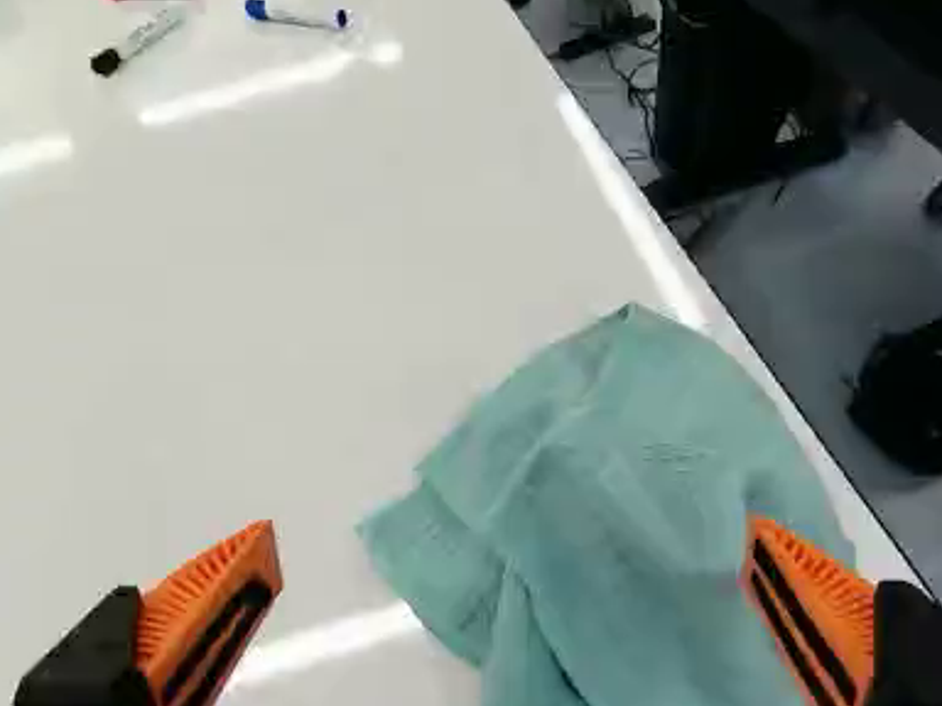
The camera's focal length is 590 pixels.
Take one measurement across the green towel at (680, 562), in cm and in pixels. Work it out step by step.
Physical size ≈ 16.2 cm
Opposite edges: (481, 670), (817, 488)
Size in the image = √((817 − 481)² + (670 − 488)²) = 382 px
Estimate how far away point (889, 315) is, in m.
1.267
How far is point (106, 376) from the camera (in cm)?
36.7
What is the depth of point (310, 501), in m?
0.304
